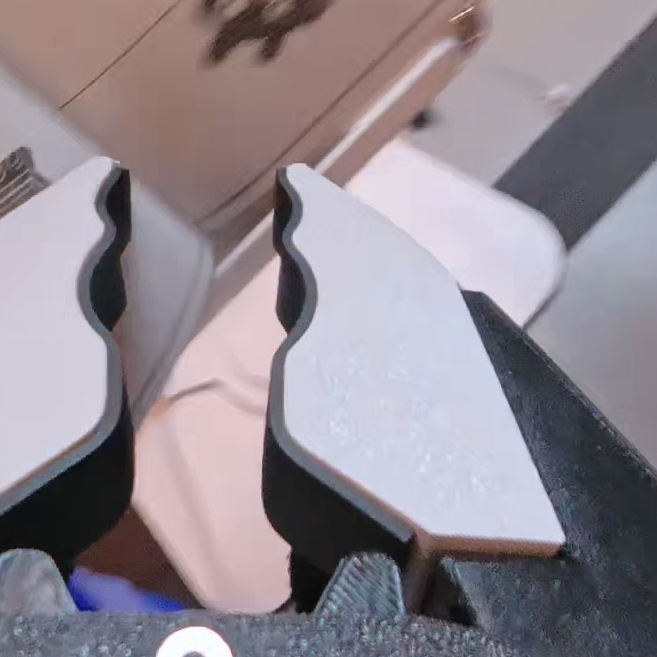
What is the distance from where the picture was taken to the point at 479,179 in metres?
0.333

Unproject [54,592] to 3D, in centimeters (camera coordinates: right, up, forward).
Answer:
(-2.4, -2.2, 5.8)

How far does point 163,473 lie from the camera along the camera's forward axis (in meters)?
0.332

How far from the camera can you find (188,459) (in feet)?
1.084

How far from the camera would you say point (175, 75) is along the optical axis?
136 millimetres

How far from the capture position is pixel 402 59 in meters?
0.164

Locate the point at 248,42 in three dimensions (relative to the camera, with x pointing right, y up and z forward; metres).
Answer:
(-0.018, 0.065, 0.141)

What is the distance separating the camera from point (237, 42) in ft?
0.457

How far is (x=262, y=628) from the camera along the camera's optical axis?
0.183ft

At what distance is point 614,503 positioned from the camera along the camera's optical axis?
0.076 metres

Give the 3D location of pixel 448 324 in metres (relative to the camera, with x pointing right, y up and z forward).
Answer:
(0.015, 0.001, 0.093)

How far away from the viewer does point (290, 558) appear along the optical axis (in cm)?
30.1
